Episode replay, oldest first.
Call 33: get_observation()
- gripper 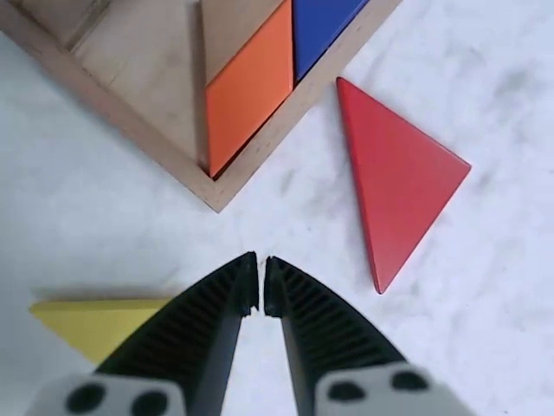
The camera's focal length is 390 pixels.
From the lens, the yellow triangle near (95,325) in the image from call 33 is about 0.175 m away.
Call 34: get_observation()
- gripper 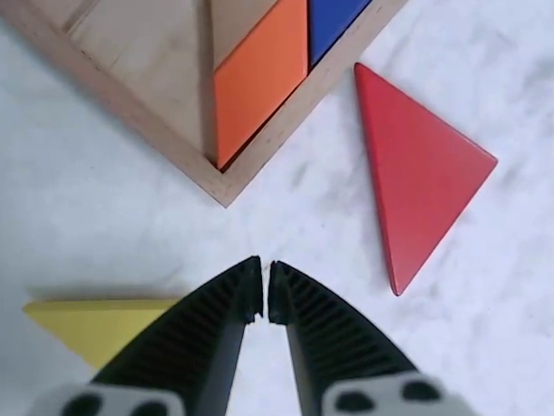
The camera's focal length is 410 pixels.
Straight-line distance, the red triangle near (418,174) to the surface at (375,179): 0.017 m.
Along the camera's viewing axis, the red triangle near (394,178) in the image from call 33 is 0.169 m out.
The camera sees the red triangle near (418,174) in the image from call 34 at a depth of 0.163 m.
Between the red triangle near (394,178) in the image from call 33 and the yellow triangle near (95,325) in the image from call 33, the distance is 0.147 m.
